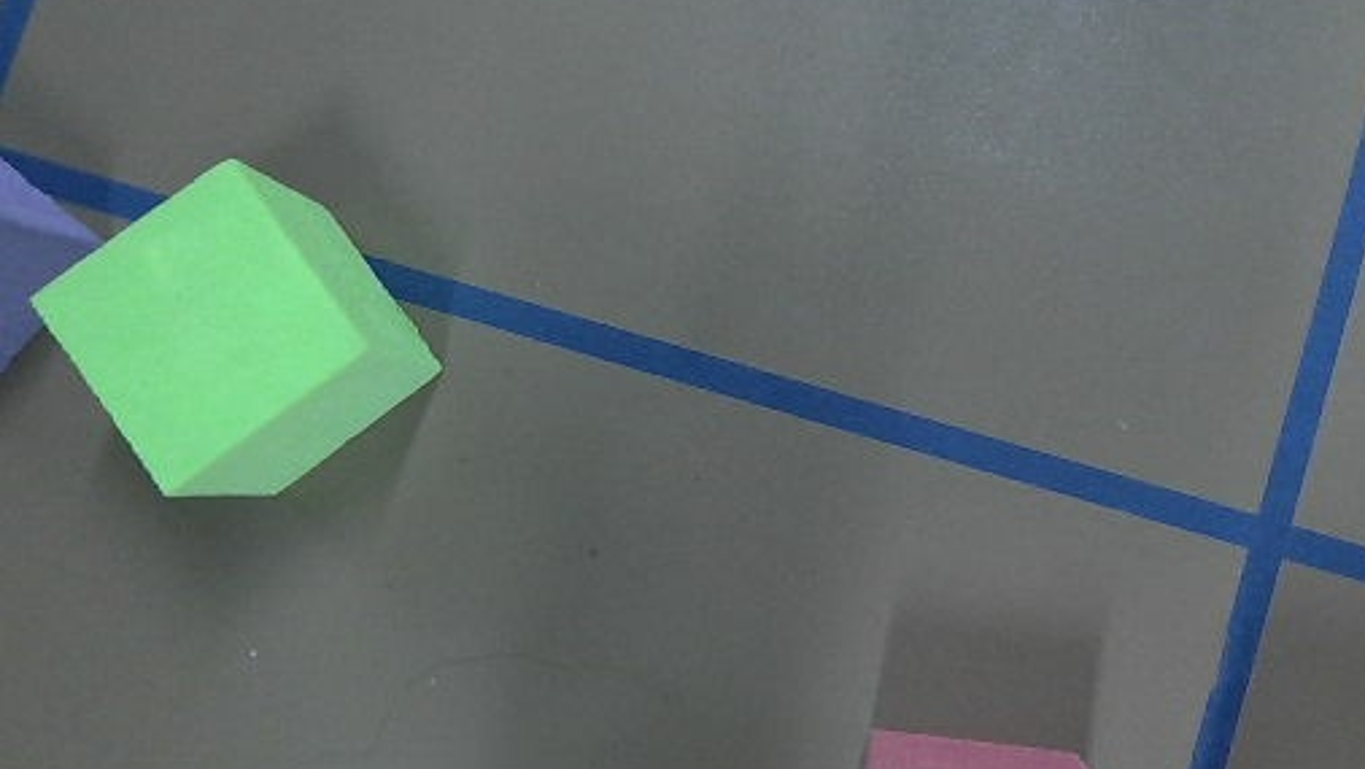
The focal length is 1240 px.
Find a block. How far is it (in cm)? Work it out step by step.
Location: (230, 327)
Opposite edges: (148, 213), (322, 457)
Size in the image = √((322 − 148)² + (457 − 213)²) = 300 px
True size ≈ 7.8 cm
Distance = focal length × true size / size in the image = 1240 × 7.8 / 300 = 32.2 cm
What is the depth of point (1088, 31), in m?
0.37
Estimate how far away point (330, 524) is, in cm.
36.1
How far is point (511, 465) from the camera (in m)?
0.36
